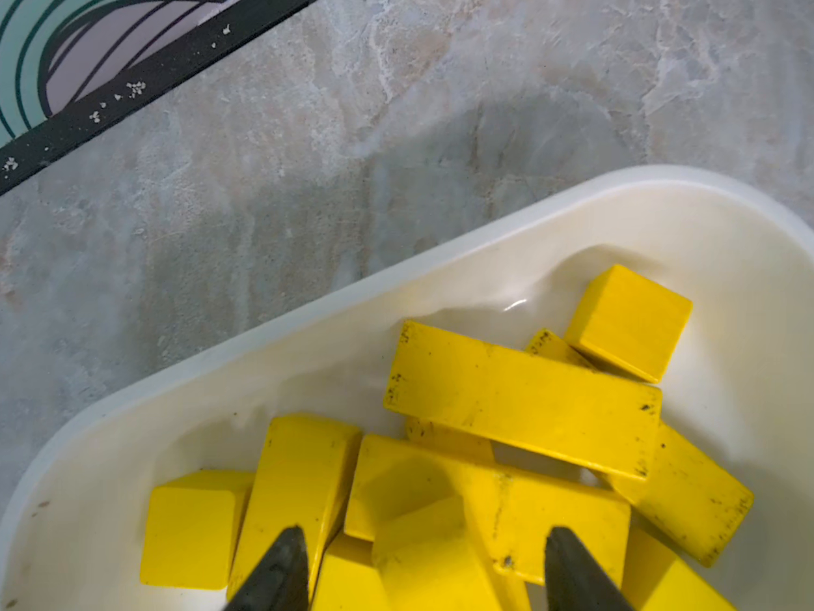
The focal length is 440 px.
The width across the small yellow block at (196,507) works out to 0.032 metres.
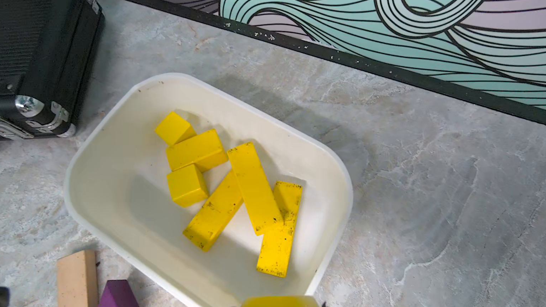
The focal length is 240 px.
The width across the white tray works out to 0.164 metres.
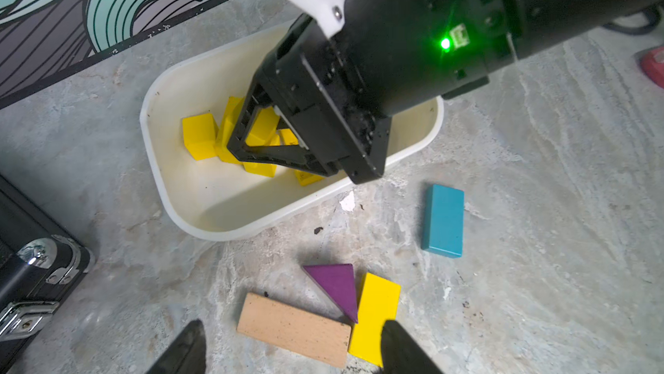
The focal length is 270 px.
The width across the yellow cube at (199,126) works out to 0.032 metres.
